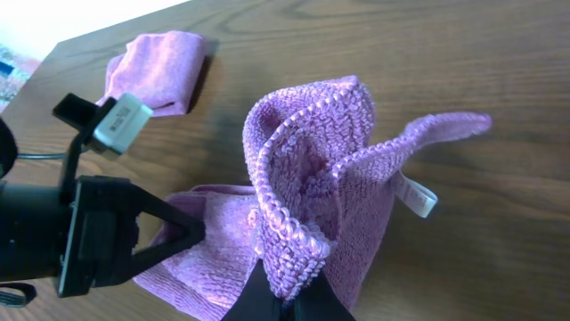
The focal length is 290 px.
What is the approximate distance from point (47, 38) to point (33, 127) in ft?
1.251

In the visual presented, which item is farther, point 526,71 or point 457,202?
point 526,71

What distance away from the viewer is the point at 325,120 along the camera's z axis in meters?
0.095

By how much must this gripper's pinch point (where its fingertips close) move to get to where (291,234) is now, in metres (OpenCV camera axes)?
(0.002, -0.018, -0.029)

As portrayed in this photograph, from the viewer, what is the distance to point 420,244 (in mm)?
180

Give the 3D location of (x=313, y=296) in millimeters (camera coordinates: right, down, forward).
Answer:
(7, 30, 64)

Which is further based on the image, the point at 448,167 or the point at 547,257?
the point at 448,167

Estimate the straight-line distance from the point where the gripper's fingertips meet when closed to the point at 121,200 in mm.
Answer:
124

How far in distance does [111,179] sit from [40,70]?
77.3cm

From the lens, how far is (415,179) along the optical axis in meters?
0.200

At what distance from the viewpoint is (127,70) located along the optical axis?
391mm

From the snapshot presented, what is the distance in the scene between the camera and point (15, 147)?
0.154 metres

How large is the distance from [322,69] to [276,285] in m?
0.256

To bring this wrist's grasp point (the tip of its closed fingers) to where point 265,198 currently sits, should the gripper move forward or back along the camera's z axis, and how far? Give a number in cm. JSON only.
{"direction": "back", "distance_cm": 2.2}

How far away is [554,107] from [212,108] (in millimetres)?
300

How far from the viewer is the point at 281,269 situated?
0.067 m

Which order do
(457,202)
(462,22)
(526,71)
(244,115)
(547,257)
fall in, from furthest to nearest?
1. (244,115)
2. (462,22)
3. (526,71)
4. (457,202)
5. (547,257)

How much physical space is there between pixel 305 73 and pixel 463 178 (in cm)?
17.7

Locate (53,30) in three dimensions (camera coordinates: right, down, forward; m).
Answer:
(-0.592, -0.332, 0.741)

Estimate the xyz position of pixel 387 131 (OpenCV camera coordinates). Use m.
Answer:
(0.083, -0.022, 0.226)

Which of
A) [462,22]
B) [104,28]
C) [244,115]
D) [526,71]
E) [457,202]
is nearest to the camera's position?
[457,202]

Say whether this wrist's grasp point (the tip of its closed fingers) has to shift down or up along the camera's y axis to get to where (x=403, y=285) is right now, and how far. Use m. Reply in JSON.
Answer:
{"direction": "down", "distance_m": 0.041}

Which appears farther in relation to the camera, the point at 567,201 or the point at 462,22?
the point at 462,22

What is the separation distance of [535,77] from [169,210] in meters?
0.279

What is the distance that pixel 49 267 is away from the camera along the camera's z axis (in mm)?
164

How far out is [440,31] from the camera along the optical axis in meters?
0.251

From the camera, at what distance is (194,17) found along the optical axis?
47.7 cm
